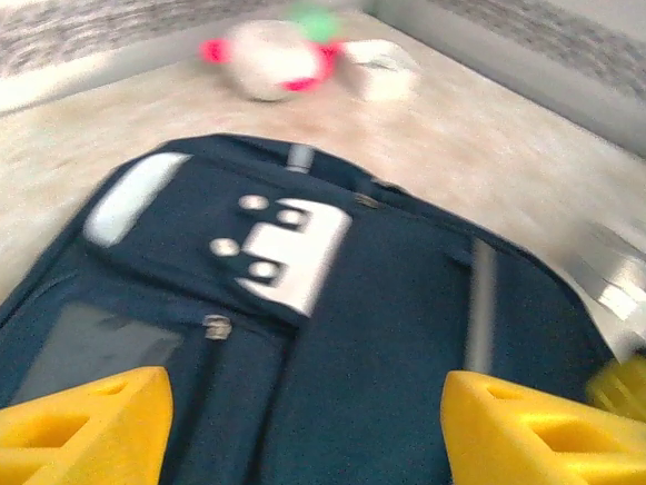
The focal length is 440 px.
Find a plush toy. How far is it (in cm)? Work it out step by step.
Position in the image: (269, 57)
Opposite edges: (270, 20), (270, 100)
Span in pixels = 100 − 20 = 80 px
Real span ≈ 9.9 cm
Depth = focal length × real span ÷ span in pixels = 440 × 9.9 ÷ 80 = 54.5 cm
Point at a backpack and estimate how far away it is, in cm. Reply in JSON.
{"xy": [296, 290], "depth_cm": 29.6}
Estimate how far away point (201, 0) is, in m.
0.597
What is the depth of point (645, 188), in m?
0.550
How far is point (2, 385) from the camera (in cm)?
25.2
